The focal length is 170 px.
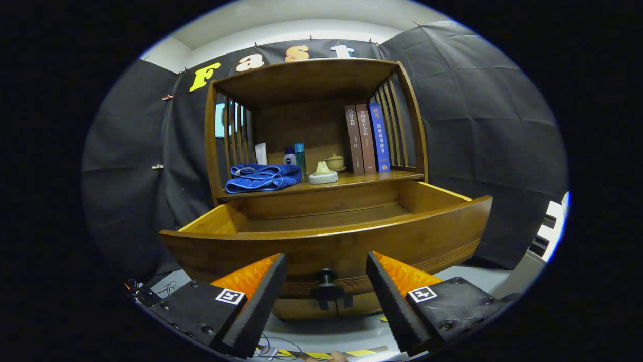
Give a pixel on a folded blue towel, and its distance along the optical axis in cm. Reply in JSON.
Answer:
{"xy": [262, 177], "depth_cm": 40.6}

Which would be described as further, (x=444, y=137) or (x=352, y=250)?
(x=444, y=137)

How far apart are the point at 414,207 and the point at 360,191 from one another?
164mm

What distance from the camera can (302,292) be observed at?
0.159 metres

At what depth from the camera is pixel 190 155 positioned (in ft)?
3.071

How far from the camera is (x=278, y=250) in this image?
0.499 feet

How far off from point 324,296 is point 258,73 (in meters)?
0.531

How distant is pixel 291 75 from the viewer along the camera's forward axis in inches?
15.13

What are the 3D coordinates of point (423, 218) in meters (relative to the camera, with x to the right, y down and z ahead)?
(0.108, 0.045, 0.150)

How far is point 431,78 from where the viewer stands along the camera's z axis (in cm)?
65.7

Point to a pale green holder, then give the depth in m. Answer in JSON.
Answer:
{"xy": [323, 173], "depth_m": 0.409}

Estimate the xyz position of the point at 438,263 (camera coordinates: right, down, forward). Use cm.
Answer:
(15.7, 12.5, 15.7)

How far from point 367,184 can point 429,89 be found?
90.8 centimetres

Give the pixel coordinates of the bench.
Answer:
(353, 179)

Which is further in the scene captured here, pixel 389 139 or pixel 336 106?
pixel 336 106

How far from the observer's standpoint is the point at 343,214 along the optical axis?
0.454 meters

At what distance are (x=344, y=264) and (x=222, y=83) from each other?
53.7 centimetres

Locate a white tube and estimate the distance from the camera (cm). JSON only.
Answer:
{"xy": [261, 153], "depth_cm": 61.8}

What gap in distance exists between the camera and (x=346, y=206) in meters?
0.481

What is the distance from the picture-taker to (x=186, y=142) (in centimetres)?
91.1

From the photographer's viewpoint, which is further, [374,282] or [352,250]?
[352,250]
